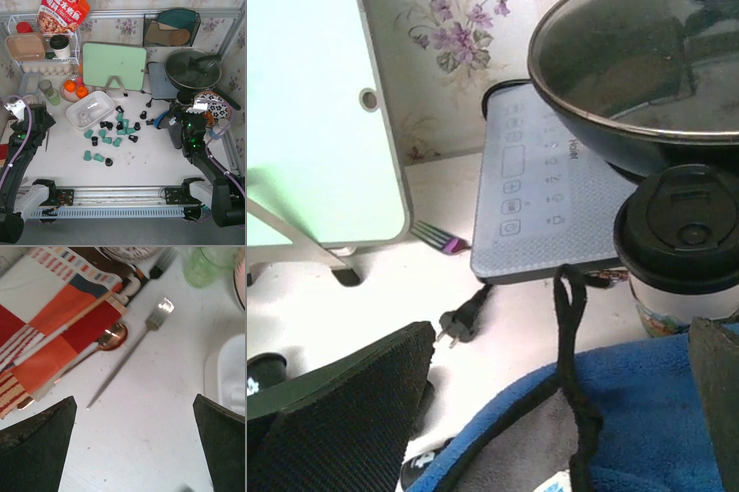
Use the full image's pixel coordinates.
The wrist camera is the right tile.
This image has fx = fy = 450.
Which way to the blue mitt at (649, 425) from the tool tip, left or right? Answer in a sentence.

I'd say right.

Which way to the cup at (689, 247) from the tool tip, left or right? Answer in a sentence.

I'd say right.

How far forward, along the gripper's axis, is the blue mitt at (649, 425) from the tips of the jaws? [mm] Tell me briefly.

The blue mitt at (649, 425): 7 mm.

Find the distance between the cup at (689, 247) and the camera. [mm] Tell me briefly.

232 mm, roughly.

